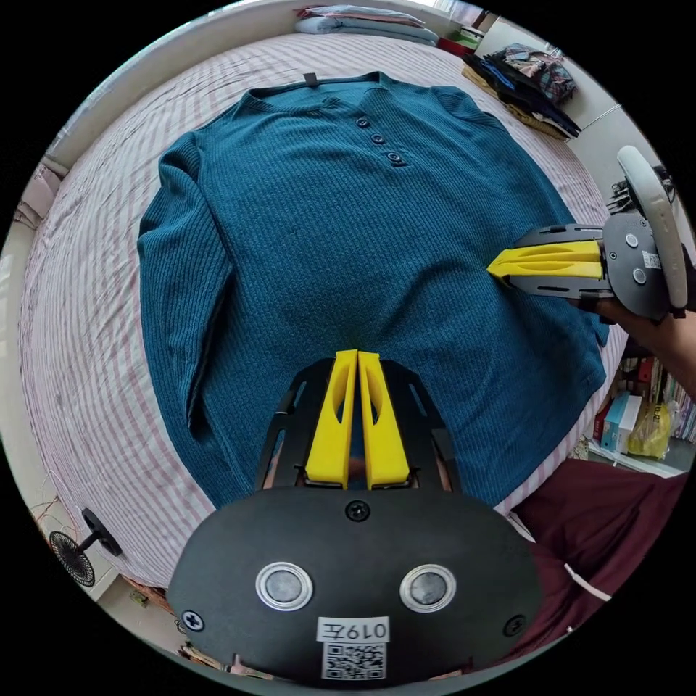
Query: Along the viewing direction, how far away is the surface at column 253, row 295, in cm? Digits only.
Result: 19.8
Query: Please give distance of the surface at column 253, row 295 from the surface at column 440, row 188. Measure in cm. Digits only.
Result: 28.0
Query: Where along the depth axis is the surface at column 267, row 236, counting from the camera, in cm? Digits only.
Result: 19.5
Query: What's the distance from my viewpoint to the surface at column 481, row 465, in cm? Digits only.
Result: 22.7
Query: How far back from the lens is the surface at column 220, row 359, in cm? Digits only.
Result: 19.4
